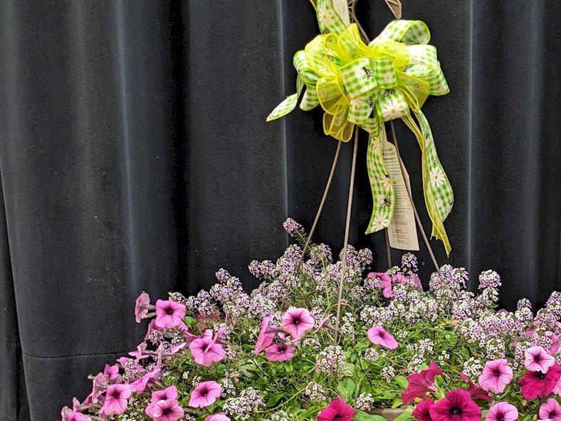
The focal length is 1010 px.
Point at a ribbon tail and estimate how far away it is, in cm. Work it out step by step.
Location: (432, 179)
Edge pixels: (418, 110), (448, 255)
Span in the image = √((448 - 418)² + (255 - 110)²) = 148 px
Real span ≈ 18.9 cm
Distance from the camera = focal length × real span / span in the image = 1010 × 18.9 / 148 = 129.0 cm
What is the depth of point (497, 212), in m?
1.477
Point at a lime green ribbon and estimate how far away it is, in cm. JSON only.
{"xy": [371, 95], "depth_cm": 124.3}
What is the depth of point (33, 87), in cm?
135.4
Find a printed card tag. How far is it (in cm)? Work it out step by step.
Location: (401, 201)
Edge pixels: (383, 129), (408, 250)
Span in the image = √((408 - 383)² + (250 - 129)²) = 124 px
Real span ≈ 16.3 cm
Distance from the camera = focal length × real span / span in the image = 1010 × 16.3 / 124 = 132.8 cm
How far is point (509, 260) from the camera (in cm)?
147.3
